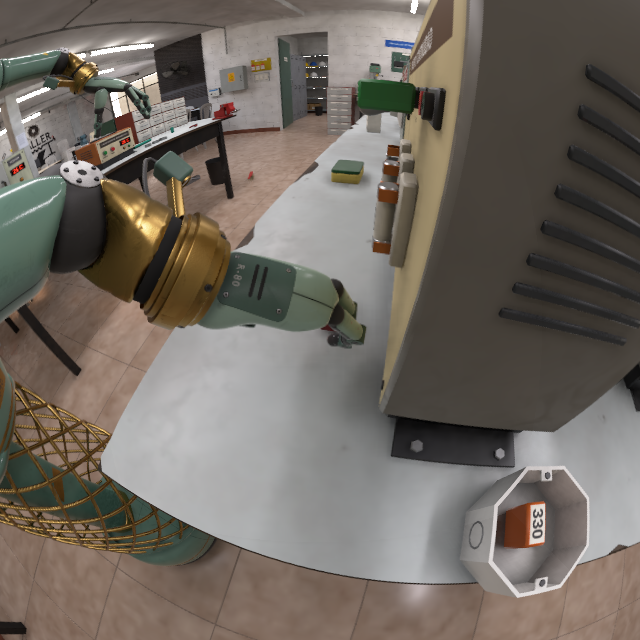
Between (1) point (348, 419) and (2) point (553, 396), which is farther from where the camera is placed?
(1) point (348, 419)

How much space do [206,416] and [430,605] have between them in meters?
0.98

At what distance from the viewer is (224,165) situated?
83.48 inches

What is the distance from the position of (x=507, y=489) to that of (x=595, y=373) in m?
0.10

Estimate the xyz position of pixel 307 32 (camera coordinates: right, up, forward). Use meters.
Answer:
(-0.221, 5.088, 3.157)

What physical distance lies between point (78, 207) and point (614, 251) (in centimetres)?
21.1

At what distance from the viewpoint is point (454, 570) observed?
13.8 centimetres

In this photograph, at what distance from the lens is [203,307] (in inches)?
5.18

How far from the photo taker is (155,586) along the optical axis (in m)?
0.54

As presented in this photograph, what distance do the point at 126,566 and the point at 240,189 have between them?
9.649ft

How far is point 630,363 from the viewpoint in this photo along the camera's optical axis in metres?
0.09

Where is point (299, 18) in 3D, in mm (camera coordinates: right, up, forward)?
(-363, 5333, 2948)

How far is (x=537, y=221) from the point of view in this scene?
0.07 metres

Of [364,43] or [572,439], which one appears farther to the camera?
[364,43]

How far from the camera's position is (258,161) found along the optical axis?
3216 millimetres

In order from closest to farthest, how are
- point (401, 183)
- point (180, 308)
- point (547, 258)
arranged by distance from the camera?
point (547, 258) → point (180, 308) → point (401, 183)

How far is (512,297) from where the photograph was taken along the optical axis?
0.313ft

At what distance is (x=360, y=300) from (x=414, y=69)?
0.995 feet

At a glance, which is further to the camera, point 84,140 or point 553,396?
point 84,140

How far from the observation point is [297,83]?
528.9cm

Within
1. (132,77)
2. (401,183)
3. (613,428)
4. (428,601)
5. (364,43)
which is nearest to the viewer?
(401,183)

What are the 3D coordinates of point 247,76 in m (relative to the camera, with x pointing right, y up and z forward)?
(-1.419, 4.766, 3.971)

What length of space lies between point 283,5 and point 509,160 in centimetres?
510.6
